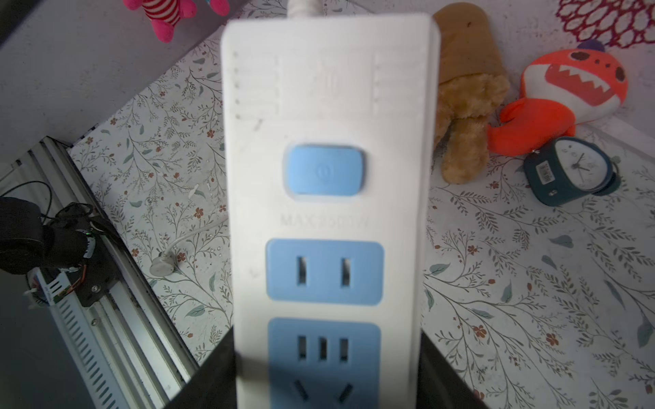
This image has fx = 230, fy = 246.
Reading the objects left to right like words in a sentence, does the power strip come before or after the blue alarm clock? Before.
To centre the blue alarm clock in the next shot, should the wrist yaw left or right? Right.
Cutting the print down the middle and keeping only the left piece, would you still have most of the brown plush? No.
Of the blue button located at x=324, y=169 and the blue alarm clock, is the blue button located at x=324, y=169 the one that isn't nearer the camera? No.
Suppose a sound pulse were emitted from the camera. Which would it hit later, the brown plush or the blue button located at x=324, y=169? The brown plush.
First claim: the power strip is nearer the camera than the blue alarm clock. Second claim: the blue alarm clock is nearer the camera than the power strip. Which is true, the second claim or the first claim? The first claim.
